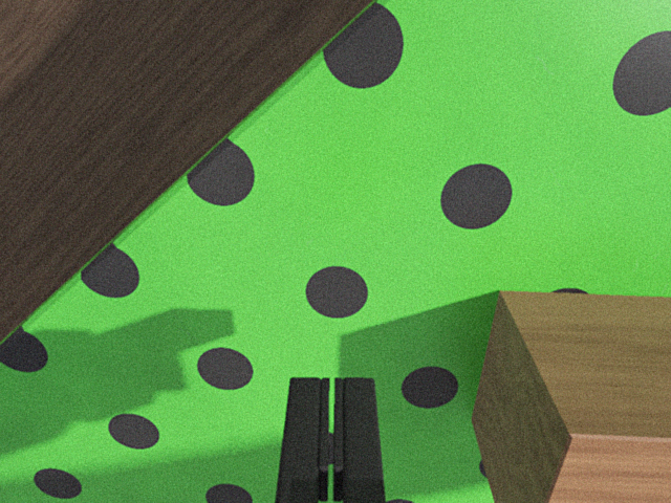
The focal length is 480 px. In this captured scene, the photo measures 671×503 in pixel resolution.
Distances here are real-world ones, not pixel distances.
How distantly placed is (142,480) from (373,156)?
0.190 meters

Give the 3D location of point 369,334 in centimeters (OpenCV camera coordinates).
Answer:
(1.3, 3.2, 18.2)

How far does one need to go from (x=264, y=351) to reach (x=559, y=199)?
0.119m

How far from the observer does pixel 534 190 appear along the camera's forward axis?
152 mm

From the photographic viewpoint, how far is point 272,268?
0.556 ft

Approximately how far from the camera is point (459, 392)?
19.4 cm

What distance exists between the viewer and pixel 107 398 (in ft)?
0.665

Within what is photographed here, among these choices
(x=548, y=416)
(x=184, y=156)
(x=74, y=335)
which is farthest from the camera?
(x=184, y=156)

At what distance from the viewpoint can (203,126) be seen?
109.7 cm

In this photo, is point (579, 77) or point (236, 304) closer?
point (579, 77)

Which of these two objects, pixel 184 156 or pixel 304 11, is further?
pixel 184 156

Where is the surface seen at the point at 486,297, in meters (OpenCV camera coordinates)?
(0.054, 0.016, 0.172)

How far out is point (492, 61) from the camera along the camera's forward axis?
0.135m

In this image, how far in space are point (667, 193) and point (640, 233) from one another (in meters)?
0.015

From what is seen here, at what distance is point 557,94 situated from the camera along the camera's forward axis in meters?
0.138

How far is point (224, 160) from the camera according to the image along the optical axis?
0.496 ft

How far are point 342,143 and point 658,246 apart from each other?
0.111m
